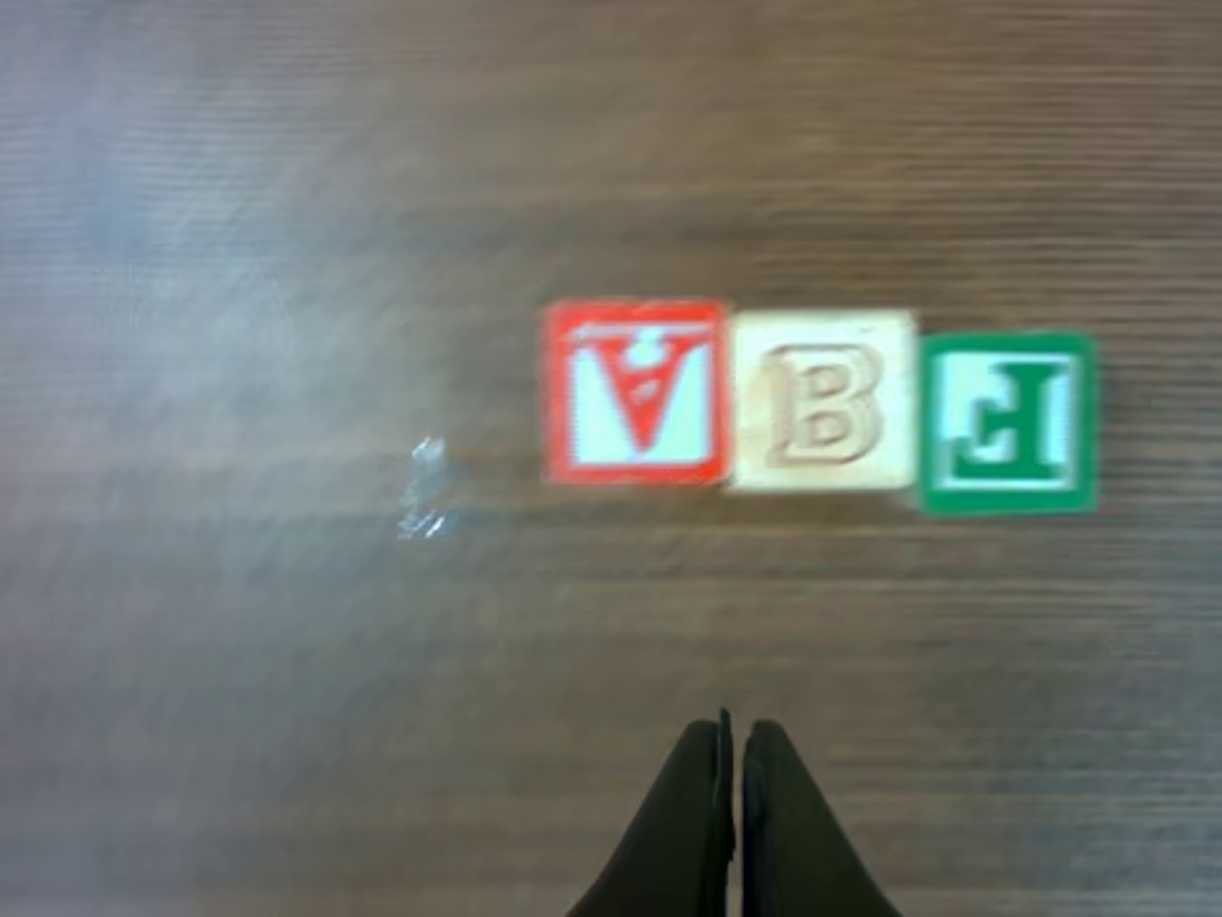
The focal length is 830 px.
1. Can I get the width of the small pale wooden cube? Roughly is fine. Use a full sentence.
The width of the small pale wooden cube is 0.03 metres.
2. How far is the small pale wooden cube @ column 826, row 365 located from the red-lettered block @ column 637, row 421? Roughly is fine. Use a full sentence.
The small pale wooden cube @ column 826, row 365 and the red-lettered block @ column 637, row 421 sit about 0.03 metres from each other.
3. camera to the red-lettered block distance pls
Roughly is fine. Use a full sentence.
The distance between the lens and the red-lettered block is 0.14 metres.
